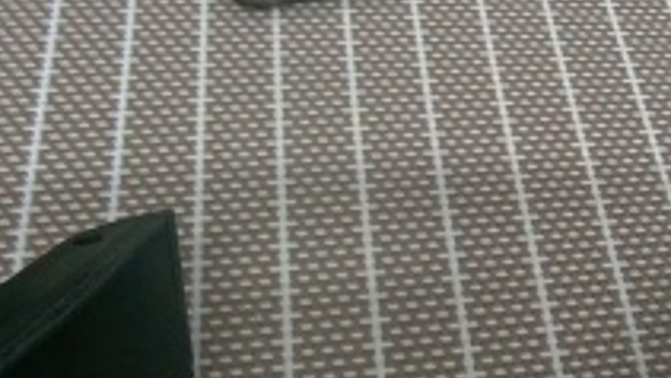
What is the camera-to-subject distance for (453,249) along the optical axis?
0.110m

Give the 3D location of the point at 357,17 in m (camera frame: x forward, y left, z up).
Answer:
(0.136, -0.005, 0.033)

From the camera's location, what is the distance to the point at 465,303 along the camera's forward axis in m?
0.106

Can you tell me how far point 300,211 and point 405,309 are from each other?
2.4cm

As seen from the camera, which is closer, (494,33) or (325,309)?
(325,309)

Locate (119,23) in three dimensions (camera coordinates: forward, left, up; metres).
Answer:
(0.138, 0.039, 0.030)

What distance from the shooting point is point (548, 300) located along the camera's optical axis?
0.104 meters

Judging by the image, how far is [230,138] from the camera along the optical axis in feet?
0.406

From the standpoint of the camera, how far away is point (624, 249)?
107 mm

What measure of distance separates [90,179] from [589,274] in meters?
0.083

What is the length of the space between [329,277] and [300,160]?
2.2 centimetres

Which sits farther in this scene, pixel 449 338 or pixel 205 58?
pixel 205 58

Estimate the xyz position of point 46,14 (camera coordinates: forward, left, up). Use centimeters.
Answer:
(14.1, 5.2, 3.2)

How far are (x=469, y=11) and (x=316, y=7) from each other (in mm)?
30

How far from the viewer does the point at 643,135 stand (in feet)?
0.386

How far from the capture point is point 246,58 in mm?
132

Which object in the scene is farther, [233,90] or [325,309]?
[233,90]

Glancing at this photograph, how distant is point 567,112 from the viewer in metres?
0.121

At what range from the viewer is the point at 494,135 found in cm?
12.0

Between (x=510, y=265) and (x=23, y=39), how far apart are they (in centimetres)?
9.7

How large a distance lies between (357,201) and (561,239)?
3.4cm
